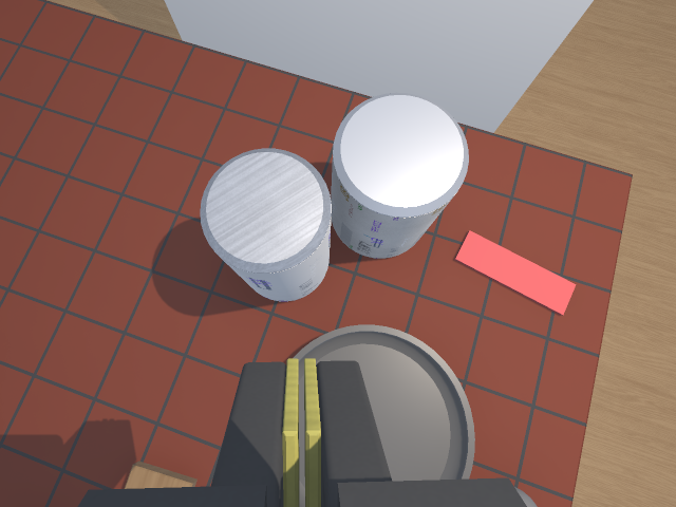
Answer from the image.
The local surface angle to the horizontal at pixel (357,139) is 0 degrees.
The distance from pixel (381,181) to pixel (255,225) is 3 inches.
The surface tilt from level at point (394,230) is 90 degrees.
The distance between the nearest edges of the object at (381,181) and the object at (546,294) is 1 inch.
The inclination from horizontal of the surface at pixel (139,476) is 0 degrees.
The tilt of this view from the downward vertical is 13 degrees.
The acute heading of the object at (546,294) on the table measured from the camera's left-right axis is 29 degrees.
